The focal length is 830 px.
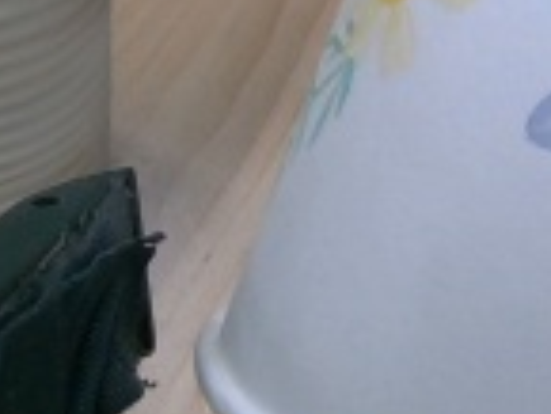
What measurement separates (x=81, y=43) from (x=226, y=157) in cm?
7.9

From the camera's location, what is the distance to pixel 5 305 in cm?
7.5

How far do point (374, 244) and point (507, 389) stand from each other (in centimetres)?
1.7

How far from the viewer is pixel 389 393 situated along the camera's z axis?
6.9 centimetres

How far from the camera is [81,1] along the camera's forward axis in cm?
17.3

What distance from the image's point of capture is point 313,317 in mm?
74

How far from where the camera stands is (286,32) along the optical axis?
29.2cm

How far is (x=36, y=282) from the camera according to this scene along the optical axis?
7.9cm

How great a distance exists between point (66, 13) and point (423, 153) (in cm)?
11.8

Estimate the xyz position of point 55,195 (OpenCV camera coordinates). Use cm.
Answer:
(-2.2, -0.1, 9.2)

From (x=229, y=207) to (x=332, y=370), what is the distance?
17.2cm

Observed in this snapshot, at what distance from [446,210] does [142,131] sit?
0.196 meters

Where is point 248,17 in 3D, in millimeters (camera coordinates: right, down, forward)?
(-8, -66, 294)

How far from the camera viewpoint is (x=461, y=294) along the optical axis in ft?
0.220

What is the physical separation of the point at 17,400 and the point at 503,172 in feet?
0.147

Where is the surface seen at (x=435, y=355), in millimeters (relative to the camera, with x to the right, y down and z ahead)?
(13, 12, 67)

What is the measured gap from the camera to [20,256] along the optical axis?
0.081 meters

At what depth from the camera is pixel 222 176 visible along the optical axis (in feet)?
0.815
